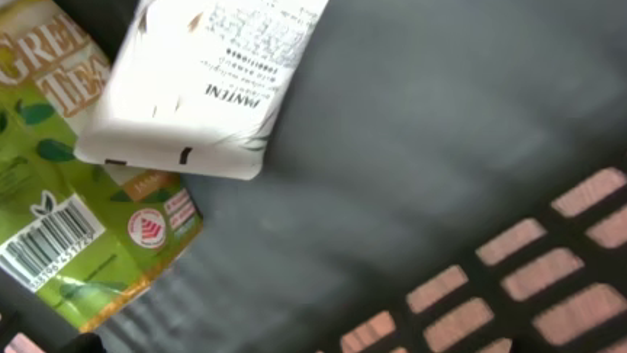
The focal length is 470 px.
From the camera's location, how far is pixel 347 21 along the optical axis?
19.3cm

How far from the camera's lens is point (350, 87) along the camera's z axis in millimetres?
201

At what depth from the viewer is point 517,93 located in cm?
20.3

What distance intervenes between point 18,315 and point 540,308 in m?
0.218

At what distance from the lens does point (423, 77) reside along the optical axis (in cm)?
20.0

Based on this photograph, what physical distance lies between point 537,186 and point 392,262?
0.234 ft

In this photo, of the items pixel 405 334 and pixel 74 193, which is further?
pixel 405 334

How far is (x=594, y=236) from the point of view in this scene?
174 millimetres

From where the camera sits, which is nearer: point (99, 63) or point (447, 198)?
point (99, 63)

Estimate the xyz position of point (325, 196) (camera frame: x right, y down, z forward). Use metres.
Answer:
(0.005, 0.009, 0.214)

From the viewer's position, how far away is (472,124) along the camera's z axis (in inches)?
8.11

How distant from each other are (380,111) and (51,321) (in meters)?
0.182

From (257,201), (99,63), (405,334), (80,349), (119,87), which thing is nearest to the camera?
(80,349)

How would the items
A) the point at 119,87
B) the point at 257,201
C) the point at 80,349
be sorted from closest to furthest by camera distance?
1. the point at 80,349
2. the point at 119,87
3. the point at 257,201

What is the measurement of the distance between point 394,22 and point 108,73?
0.113 meters

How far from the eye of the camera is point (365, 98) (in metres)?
0.202

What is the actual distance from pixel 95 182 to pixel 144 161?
0.062 ft

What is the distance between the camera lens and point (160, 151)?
0.168 metres

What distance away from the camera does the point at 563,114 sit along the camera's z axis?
20.5 centimetres

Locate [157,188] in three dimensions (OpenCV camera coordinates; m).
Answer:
(-0.058, 0.004, 0.174)

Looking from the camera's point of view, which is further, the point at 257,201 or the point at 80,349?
the point at 257,201

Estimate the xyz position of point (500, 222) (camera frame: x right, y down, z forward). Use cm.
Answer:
(8.1, 2.0, 20.8)
